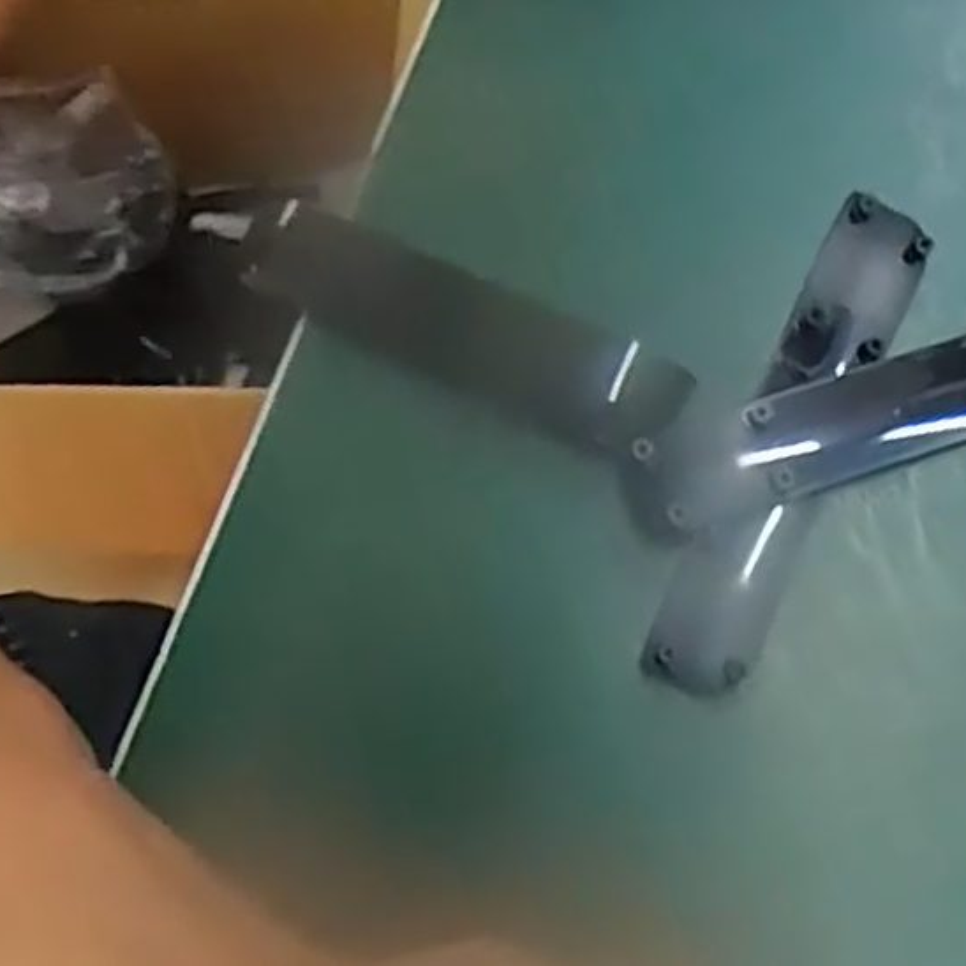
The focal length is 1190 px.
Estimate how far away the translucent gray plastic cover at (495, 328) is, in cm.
25.2
